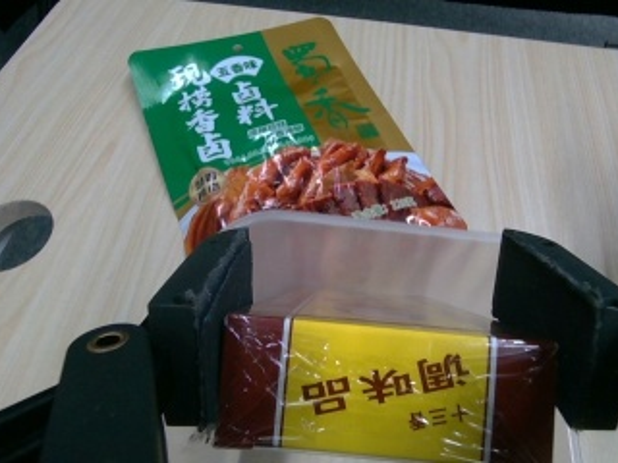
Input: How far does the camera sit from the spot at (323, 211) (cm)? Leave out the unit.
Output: 25.1
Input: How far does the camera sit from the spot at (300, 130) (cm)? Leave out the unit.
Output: 28.7
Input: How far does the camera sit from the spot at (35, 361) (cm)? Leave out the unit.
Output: 22.5
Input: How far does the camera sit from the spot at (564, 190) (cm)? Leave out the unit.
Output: 26.8
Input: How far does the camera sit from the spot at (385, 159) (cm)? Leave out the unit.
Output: 27.8
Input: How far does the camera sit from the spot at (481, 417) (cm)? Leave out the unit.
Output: 6.9
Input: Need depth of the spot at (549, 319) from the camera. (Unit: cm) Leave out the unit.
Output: 7.8
